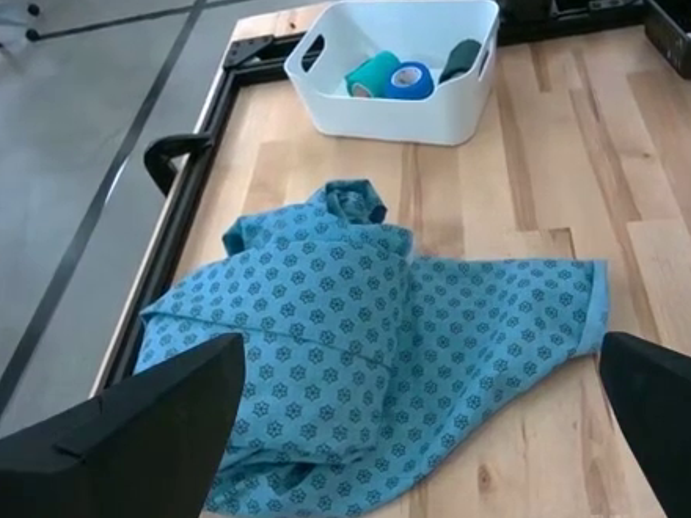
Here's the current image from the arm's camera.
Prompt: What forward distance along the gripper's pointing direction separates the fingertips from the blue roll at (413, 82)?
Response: ~42.3 cm

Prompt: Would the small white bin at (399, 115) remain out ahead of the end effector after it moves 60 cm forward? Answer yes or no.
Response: no

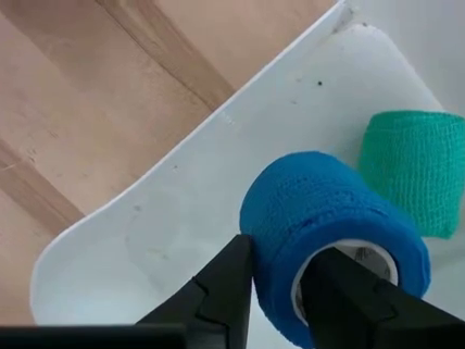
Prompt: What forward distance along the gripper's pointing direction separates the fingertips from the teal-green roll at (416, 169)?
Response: ~4.6 cm

